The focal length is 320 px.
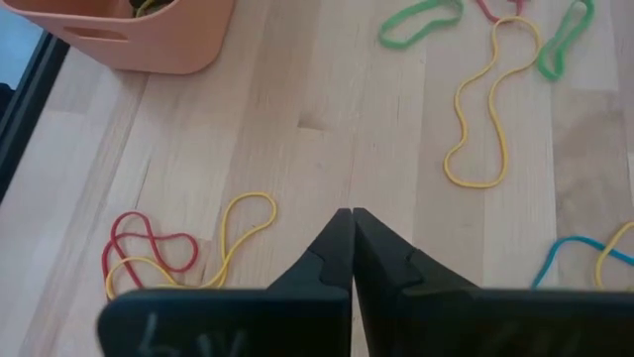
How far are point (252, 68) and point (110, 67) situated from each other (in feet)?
0.434

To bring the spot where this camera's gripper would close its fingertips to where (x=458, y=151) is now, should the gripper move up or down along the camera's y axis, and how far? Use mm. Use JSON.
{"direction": "up", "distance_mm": 39}

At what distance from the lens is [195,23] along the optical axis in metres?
0.226

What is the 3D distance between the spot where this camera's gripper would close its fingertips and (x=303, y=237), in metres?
0.121

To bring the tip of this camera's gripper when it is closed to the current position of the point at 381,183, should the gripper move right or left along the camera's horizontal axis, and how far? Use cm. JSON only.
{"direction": "right", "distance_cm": 3.7}

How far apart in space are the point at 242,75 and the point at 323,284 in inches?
9.59

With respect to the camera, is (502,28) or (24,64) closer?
(502,28)

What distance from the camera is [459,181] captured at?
8.91 inches

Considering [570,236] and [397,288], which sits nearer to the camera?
[397,288]

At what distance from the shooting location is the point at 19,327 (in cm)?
22.6

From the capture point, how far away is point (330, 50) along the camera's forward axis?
0.889ft

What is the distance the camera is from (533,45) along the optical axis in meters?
0.254

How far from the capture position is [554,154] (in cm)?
22.7

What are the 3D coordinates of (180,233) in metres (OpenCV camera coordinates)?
(-0.098, 0.039, 0.235)

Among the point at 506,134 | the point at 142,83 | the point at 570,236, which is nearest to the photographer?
the point at 570,236

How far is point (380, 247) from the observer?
3.16 inches

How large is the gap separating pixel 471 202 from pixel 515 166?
0.043 m

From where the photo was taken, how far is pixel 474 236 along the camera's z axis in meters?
0.216

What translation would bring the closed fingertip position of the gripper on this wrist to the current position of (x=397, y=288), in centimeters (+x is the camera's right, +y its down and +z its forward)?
(0.5, 0.2, -4.7)

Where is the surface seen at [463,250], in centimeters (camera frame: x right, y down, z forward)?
(9.8, 4.7, 21.4)

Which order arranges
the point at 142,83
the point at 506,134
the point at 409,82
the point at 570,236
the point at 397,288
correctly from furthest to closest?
1. the point at 142,83
2. the point at 409,82
3. the point at 506,134
4. the point at 570,236
5. the point at 397,288

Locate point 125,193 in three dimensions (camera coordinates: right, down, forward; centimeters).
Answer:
(-14.7, 1.1, 25.0)

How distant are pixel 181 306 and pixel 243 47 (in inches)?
11.10

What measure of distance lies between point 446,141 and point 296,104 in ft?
0.385

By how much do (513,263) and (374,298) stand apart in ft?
0.581

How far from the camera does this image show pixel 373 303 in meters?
0.077

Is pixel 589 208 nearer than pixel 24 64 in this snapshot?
Yes
